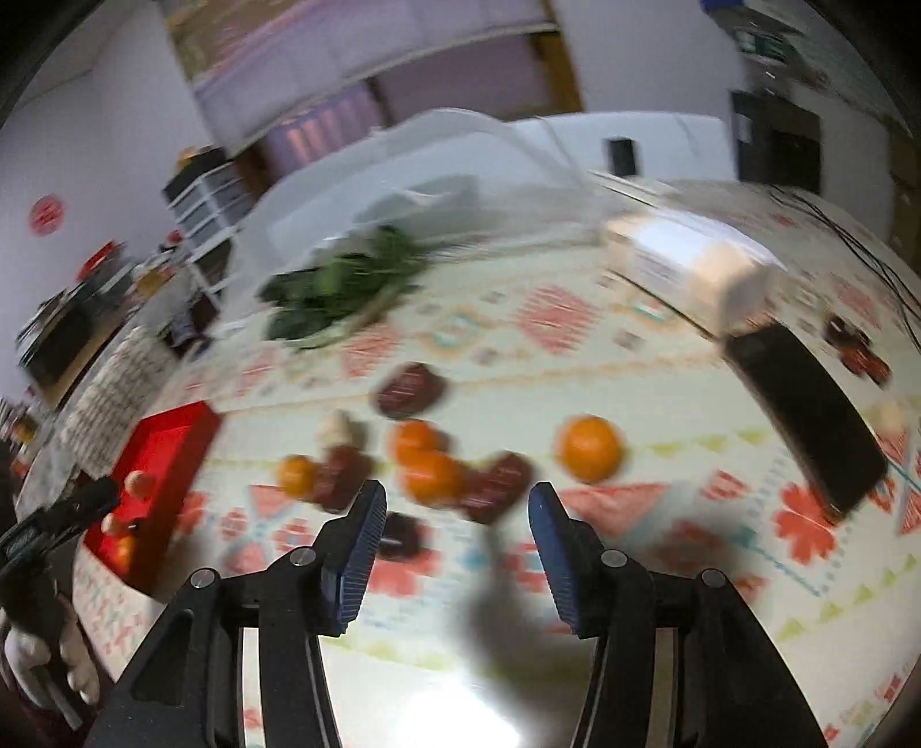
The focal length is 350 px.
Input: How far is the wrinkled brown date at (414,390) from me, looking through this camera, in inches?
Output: 9.8 in
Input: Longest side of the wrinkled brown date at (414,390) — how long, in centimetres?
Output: 4.7 cm
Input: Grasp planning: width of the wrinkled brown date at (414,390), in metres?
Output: 0.033 m
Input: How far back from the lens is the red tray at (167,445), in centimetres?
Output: 37.0 cm
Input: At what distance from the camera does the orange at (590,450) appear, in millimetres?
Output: 167 mm
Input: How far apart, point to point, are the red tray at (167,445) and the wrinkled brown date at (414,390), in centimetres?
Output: 39.8 cm
